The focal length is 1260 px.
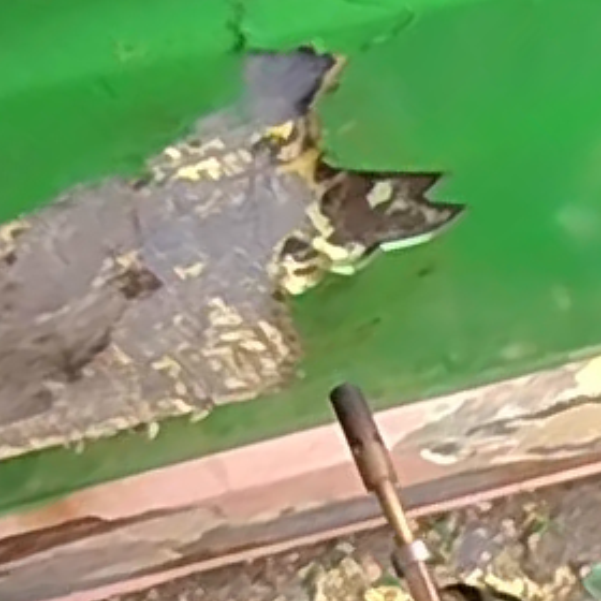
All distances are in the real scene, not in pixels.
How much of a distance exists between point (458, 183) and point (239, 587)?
0.48m

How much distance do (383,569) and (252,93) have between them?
0.95m

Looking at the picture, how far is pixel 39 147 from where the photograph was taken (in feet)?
1.46

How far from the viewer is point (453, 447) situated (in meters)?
0.84

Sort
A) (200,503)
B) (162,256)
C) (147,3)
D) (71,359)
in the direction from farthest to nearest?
1. (200,503)
2. (71,359)
3. (162,256)
4. (147,3)

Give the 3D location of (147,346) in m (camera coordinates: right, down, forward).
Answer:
(-0.070, 0.022, 0.587)

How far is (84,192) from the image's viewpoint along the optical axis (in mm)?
470

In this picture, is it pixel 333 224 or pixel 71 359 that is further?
pixel 71 359

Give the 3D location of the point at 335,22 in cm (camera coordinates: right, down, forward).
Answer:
(1.2, -9.0, 41.9)

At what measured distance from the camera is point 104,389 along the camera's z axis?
2.062 ft

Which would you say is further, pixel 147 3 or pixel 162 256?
pixel 162 256

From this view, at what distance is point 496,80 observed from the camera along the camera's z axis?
1.34 meters

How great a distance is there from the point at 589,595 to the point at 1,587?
26.15 inches

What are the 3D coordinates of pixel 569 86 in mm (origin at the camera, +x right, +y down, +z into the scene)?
(293, -231, 1375)

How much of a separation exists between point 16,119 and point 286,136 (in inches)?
3.78

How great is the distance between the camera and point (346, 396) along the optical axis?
23.24 inches

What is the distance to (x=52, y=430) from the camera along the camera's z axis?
656 millimetres

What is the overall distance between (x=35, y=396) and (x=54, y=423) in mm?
38

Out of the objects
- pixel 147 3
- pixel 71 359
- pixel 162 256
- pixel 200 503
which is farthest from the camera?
pixel 200 503

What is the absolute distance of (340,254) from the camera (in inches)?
21.52

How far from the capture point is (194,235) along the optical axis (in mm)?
513

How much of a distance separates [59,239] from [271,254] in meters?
0.09
